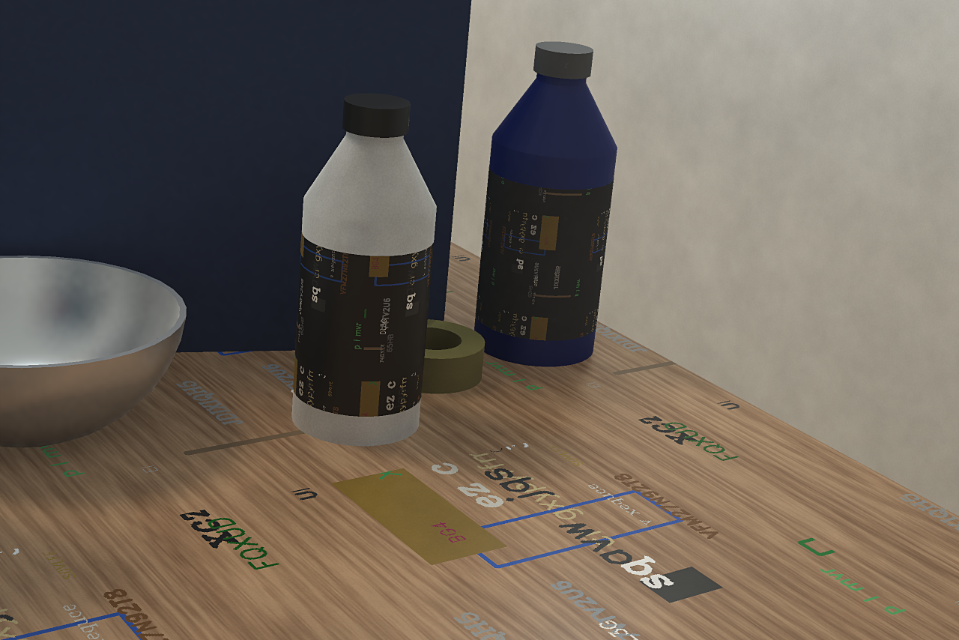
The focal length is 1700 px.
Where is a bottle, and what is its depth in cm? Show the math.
Pixel: (364, 283)
Edge pixels: (351, 445), (378, 93)
Size in the image = √((378 - 351)² + (445 - 93)²) = 353 px
True size ≈ 16.2 cm
Distance from the camera = focal length · true size / size in the image = 1700 · 16.2 / 353 = 78.0 cm
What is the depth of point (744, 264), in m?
1.218
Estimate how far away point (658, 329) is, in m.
1.306
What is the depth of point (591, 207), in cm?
88.3
